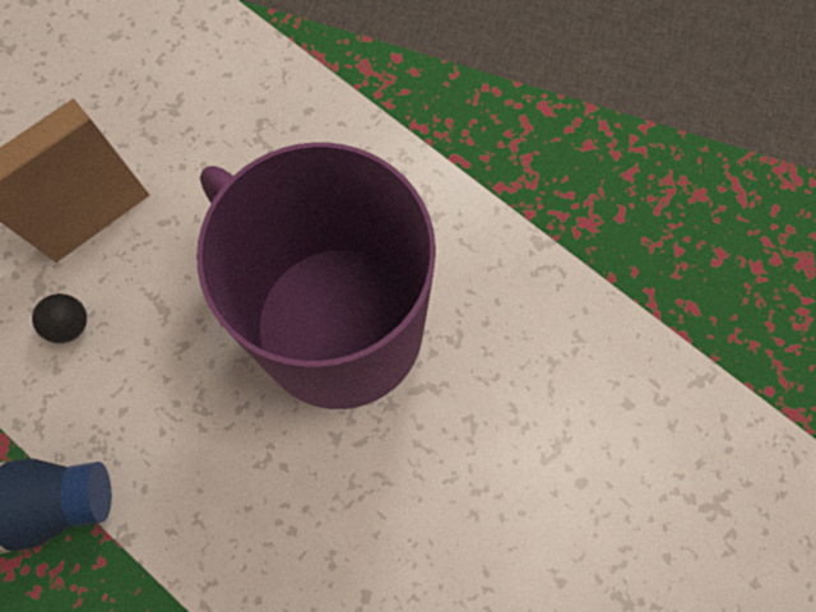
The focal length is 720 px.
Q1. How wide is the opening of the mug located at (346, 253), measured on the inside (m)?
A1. 0.09 meters

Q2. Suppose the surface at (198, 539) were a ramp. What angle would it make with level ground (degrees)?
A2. 0 degrees

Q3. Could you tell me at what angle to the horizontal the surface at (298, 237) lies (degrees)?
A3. 90 degrees

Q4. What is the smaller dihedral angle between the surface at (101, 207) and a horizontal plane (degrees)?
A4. 90 degrees

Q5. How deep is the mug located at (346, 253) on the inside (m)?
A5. 0.12 meters

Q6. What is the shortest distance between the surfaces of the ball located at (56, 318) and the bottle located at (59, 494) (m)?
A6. 0.06 meters

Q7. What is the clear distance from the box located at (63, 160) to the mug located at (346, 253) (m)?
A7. 0.06 meters

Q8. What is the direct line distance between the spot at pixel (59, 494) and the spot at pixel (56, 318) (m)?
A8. 0.09 meters

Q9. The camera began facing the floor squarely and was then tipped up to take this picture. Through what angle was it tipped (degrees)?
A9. 16 degrees

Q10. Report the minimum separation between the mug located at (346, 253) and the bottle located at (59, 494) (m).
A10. 0.09 meters

